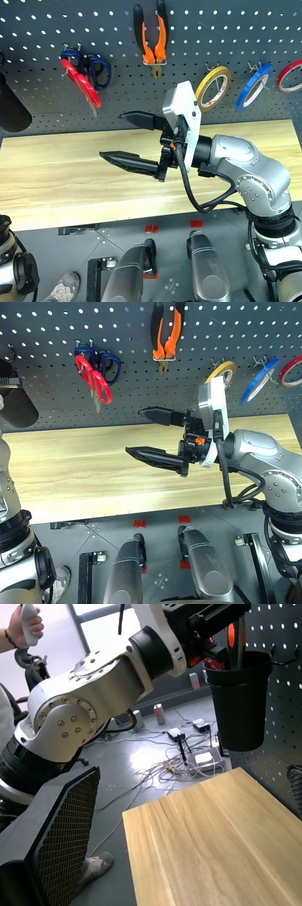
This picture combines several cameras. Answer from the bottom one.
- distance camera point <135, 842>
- about 19.7 inches
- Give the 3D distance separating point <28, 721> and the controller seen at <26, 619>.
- about 28.3 inches
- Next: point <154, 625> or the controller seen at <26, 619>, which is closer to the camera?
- point <154, 625>
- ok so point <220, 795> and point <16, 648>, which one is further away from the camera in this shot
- point <16, 648>
